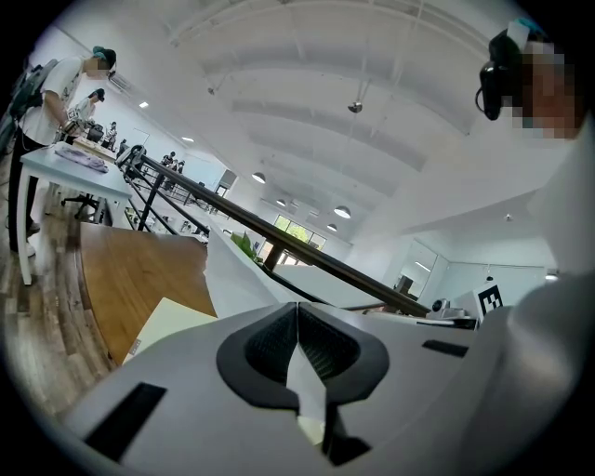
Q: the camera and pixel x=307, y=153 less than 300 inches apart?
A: Yes
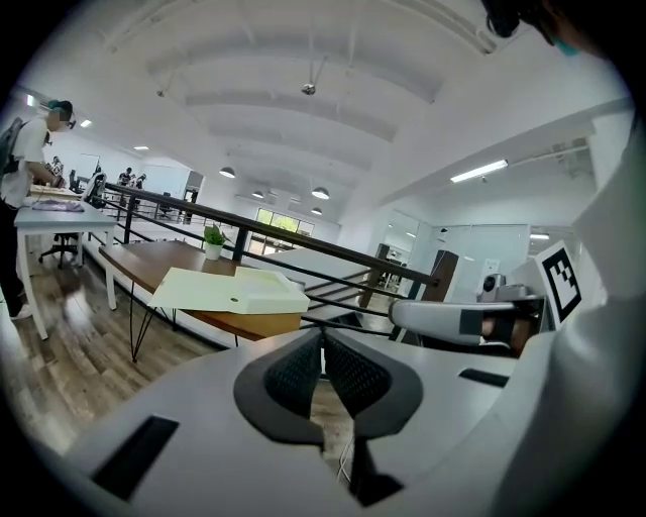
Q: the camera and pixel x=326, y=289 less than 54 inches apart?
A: No
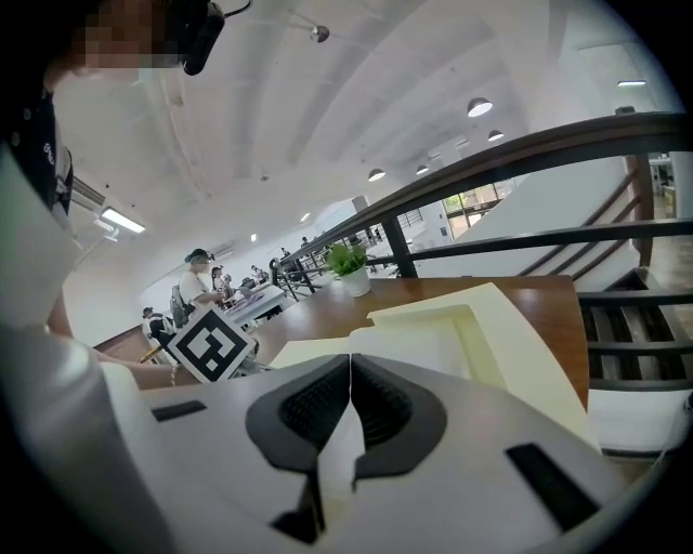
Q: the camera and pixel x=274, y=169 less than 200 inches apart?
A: Yes
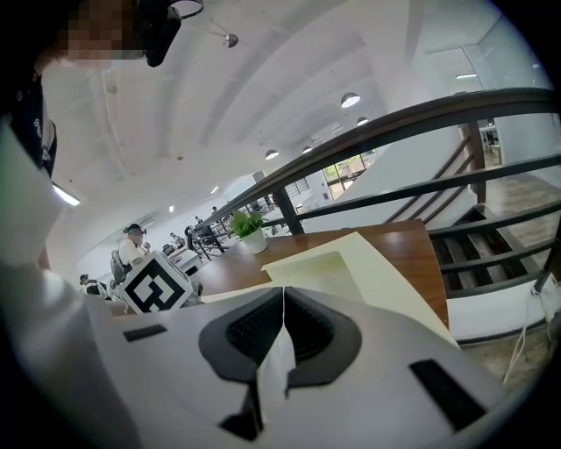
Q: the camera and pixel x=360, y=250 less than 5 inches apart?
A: No
